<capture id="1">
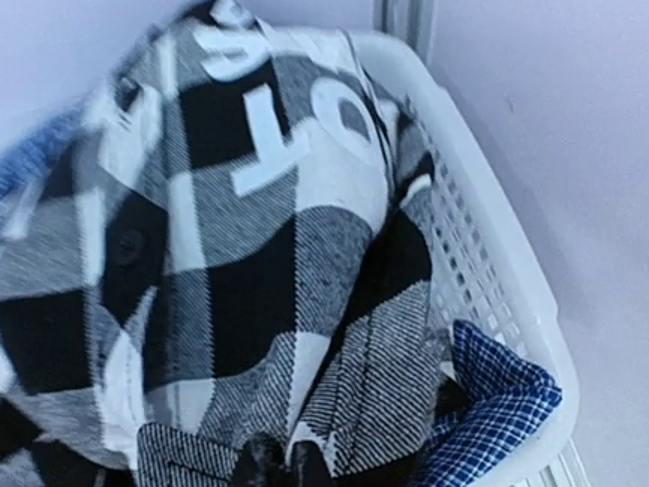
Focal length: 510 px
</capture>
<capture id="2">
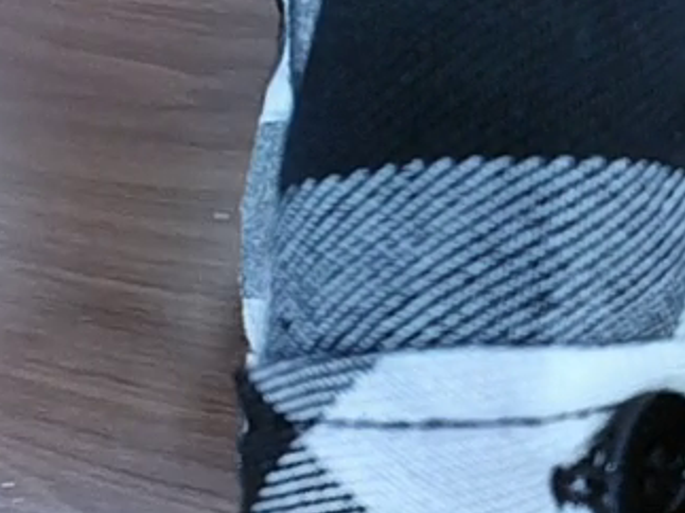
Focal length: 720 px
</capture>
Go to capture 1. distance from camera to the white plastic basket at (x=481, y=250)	24.7 centimeters
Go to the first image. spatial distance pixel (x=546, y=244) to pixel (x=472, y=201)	6.5 centimeters
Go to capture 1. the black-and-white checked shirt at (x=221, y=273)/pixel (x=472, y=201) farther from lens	pixel (x=472, y=201)
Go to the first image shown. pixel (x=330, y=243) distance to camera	17.8 centimeters
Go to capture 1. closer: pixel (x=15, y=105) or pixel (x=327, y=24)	pixel (x=15, y=105)
